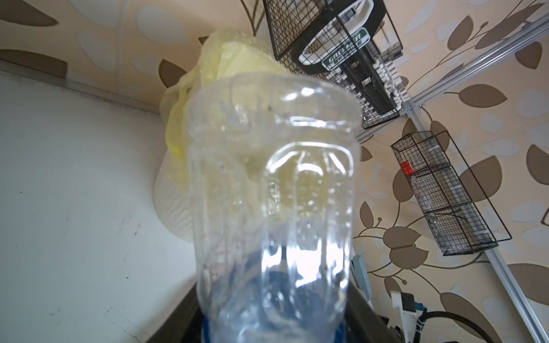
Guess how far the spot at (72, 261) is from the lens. The spot at (72, 261) appears at a camera distance of 29.0 centimetres.
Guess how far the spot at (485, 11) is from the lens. The spot at (485, 11) appears at a camera distance of 47.9 centimetres.
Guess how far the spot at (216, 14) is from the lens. The spot at (216, 14) appears at a camera distance of 35.5 centimetres.
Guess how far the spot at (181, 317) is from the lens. The spot at (181, 317) appears at a camera distance of 5.8 centimetres.
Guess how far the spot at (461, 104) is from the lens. The spot at (461, 104) appears at a camera distance of 66.6 centimetres.
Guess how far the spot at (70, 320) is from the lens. The spot at (70, 320) appears at a camera distance of 26.8 centimetres.
